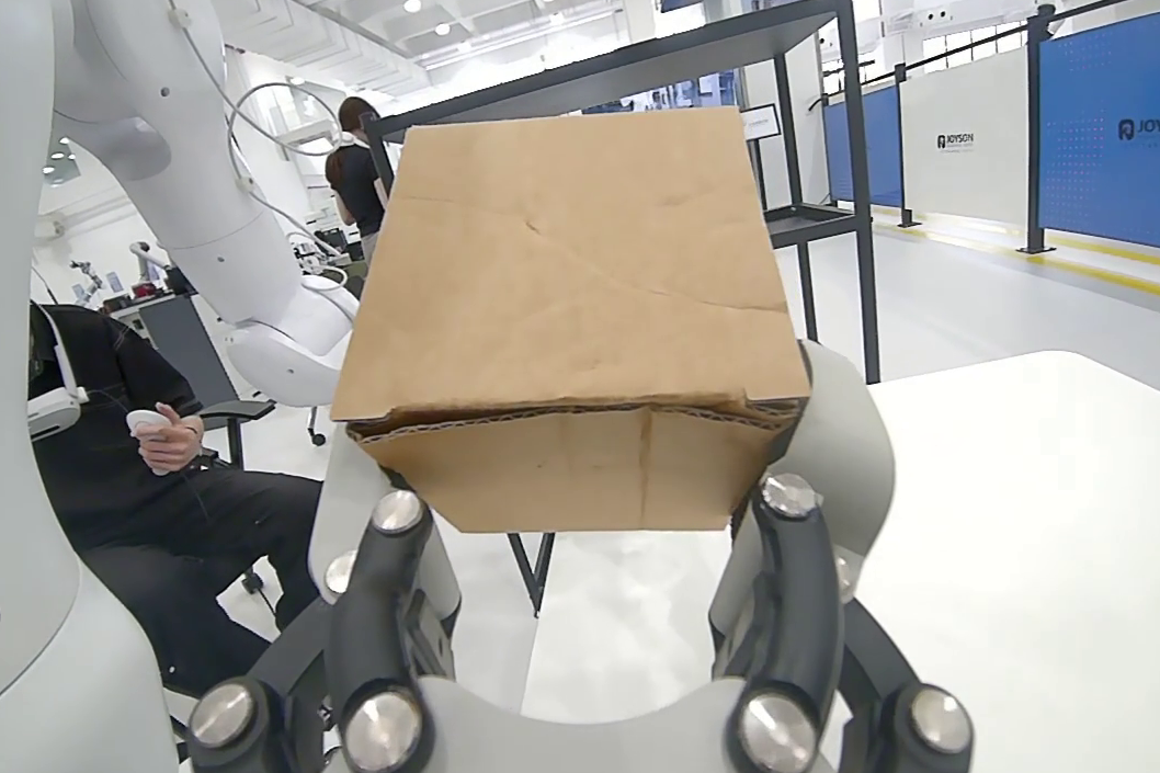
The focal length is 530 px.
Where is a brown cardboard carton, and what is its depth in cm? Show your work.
Location: (572, 343)
Edge pixels: (354, 332), (787, 315)
Apparent size = sqrt((787 - 354)^2 + (332 - 315)^2) = 433 px
Real size: about 7.9 cm
Depth = focal length * real size / apparent size = 530 * 7.9 / 433 = 9.7 cm
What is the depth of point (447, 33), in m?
6.320
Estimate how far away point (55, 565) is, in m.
0.298
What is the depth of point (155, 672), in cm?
34.4
